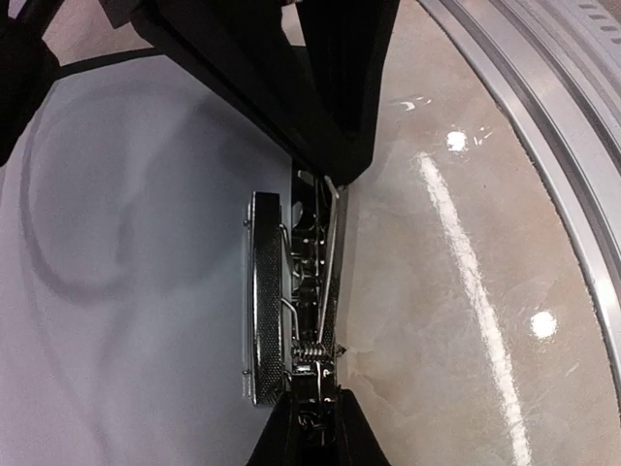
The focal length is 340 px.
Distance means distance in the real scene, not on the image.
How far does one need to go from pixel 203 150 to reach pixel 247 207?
40 mm

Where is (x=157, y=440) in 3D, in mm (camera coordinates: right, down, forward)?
(-59, 79, 106)

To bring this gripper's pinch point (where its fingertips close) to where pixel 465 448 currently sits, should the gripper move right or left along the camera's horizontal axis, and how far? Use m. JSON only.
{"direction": "right", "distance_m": 0.049}

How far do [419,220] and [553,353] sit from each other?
0.225 feet

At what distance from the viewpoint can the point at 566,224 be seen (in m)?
0.104

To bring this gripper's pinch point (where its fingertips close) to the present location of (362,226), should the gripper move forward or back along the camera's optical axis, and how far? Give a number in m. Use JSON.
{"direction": "forward", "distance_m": 0.027}

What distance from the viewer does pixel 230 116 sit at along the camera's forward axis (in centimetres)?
14.9

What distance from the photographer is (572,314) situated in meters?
0.094

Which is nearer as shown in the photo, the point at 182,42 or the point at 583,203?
the point at 182,42

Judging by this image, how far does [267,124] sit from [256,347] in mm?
70

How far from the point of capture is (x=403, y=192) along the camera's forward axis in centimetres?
12.2

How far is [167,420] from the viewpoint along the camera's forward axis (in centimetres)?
10.9

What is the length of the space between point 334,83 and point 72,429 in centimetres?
18.1

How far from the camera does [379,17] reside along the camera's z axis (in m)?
0.083

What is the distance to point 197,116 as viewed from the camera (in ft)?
0.505

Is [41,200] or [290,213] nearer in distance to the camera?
[290,213]

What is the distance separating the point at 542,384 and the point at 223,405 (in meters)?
0.111

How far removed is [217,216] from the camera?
0.440 ft

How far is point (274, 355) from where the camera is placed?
0.107 m

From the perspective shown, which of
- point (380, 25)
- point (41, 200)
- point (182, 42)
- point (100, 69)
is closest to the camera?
point (182, 42)

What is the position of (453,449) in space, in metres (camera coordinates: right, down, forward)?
(0.046, 0.070, 0.090)

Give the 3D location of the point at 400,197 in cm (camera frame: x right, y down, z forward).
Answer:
(3.2, -1.3, 12.2)

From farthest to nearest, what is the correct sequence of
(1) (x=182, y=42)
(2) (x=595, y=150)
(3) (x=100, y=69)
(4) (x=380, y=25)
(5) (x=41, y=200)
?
(3) (x=100, y=69) → (5) (x=41, y=200) → (2) (x=595, y=150) → (4) (x=380, y=25) → (1) (x=182, y=42)

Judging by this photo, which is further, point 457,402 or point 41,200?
point 41,200

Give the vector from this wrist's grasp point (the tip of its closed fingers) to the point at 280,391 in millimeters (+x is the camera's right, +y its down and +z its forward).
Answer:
(-11, 1, 10)

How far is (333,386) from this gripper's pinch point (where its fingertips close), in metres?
0.009
